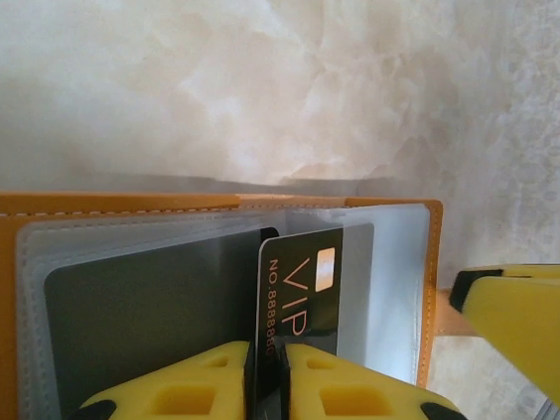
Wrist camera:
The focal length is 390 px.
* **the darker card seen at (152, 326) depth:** 0.08 metres
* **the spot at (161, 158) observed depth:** 0.09 metres
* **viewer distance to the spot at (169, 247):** 0.08 metres
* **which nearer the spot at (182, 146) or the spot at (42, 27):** the spot at (42, 27)
